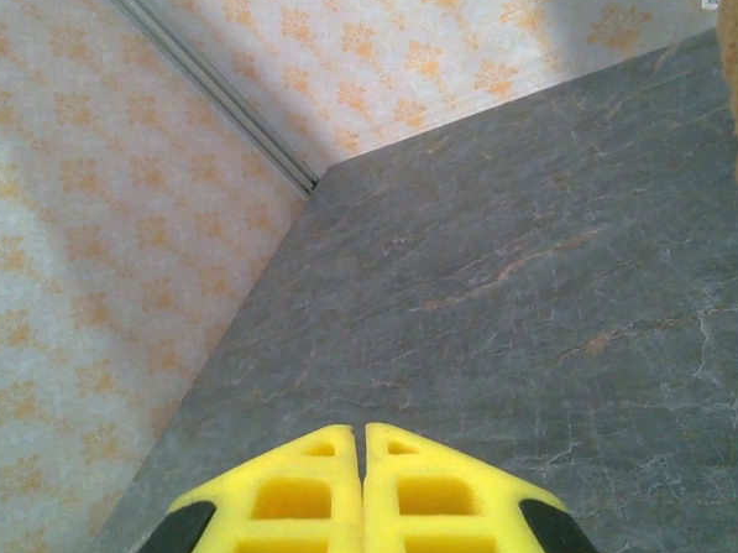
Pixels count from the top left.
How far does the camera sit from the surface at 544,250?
About 41.0cm.
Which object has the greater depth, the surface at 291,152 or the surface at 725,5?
My answer is the surface at 291,152.
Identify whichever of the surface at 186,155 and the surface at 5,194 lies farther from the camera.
The surface at 186,155 is the more distant one.
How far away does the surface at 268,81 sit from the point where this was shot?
Somewhere near 76.0cm.
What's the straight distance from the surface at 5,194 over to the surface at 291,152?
That's roughly 43.8cm.
